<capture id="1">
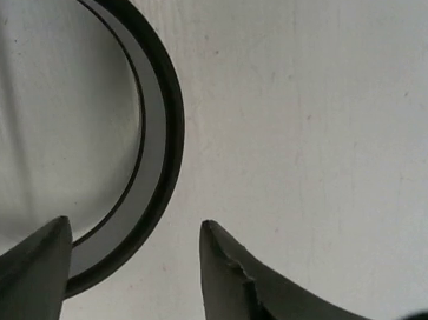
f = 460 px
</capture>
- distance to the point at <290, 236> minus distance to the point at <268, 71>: 1.7 inches
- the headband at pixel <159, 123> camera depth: 8.2 inches
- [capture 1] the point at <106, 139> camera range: 8.7 inches
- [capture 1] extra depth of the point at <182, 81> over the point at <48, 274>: 4.3 inches
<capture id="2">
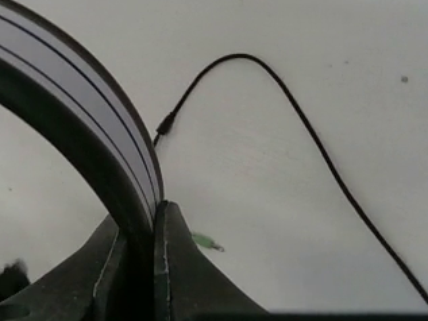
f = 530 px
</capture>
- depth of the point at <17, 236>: 27.4 inches
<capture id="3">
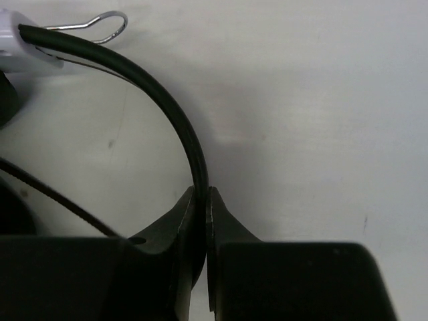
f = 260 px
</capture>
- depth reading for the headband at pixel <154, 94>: 4.9 inches
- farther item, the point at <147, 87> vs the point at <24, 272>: the point at <147, 87>
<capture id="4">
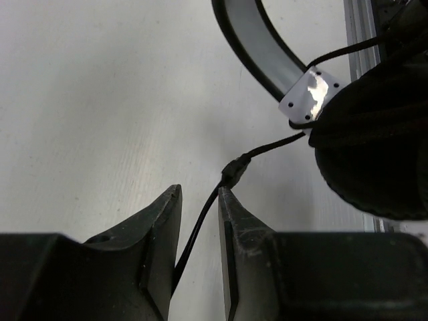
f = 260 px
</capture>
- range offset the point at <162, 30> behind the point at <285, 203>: 2.3 inches
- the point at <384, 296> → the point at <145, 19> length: 14.8 inches
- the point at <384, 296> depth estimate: 1.2 inches
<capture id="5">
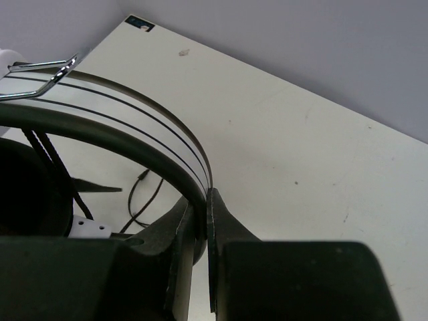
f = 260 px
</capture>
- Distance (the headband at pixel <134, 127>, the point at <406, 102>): 22.4 inches
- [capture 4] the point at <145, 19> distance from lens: 13.1 inches
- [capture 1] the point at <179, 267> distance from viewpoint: 10.3 inches
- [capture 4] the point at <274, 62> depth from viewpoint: 7.6 inches
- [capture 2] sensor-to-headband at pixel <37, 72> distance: 3.9 inches
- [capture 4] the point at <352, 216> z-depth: 11.1 inches
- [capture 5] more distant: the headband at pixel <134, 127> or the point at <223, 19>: the point at <223, 19>
